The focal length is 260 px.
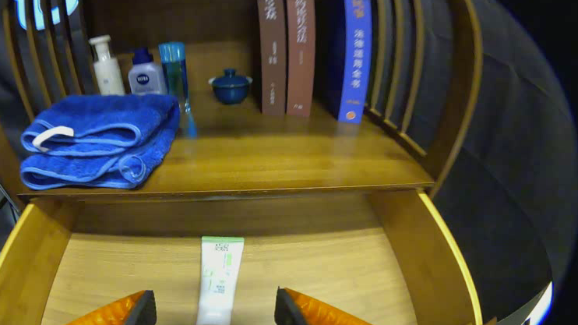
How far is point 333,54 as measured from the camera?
0.387 metres

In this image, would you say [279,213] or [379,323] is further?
[279,213]

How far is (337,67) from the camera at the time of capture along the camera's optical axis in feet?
1.258

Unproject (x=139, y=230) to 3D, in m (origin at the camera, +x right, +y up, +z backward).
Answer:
(-0.209, -0.109, -0.305)

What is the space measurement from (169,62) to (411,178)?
38.7 cm

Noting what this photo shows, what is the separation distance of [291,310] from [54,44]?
0.503 m

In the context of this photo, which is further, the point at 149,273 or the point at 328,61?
the point at 328,61

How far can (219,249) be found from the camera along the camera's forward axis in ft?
0.973

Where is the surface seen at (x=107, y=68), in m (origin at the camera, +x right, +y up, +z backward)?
(-0.278, 0.195, -0.317)

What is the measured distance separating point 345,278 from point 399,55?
36.6cm

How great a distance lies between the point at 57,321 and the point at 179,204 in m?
0.276

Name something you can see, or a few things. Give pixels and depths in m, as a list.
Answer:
- wooden drawer [22,270]: 0.142 m
- lidded blue cup [230,86]: 0.398 m
- countertop [272,160]: 0.292 m
- folded blue towel [100,141]: 0.217 m
- white pump bottle [107,67]: 0.316 m
- small blue-capped bottle [146,73]: 0.361 m

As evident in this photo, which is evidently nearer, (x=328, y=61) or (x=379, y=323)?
(x=379, y=323)

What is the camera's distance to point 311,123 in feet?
1.285

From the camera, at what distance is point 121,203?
339 millimetres

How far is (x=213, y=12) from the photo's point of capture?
16.05 inches

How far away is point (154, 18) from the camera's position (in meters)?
0.383

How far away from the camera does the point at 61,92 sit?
0.935 feet
